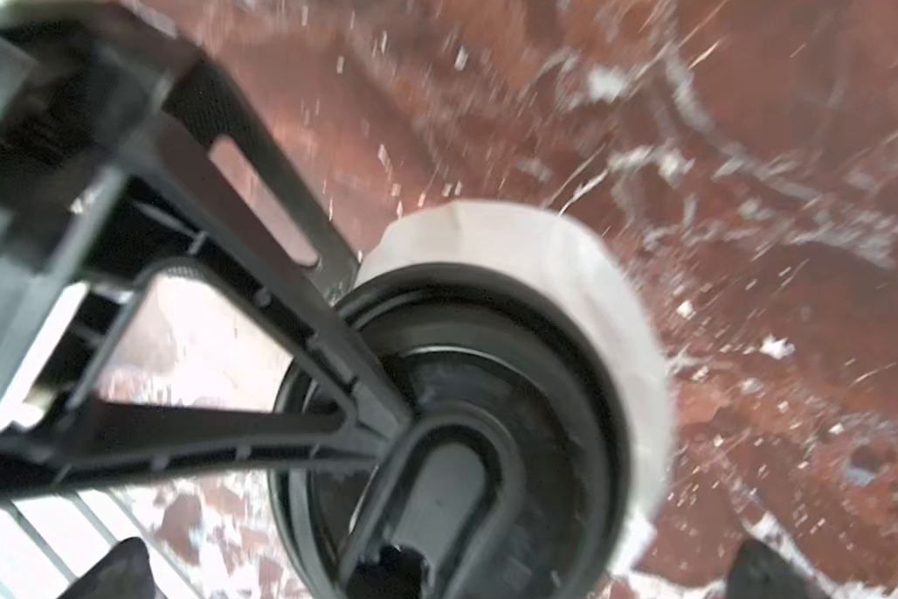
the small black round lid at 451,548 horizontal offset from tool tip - right by 0.3 cm
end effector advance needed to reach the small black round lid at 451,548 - 2.3 cm
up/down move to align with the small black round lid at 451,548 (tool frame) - down by 2.8 cm
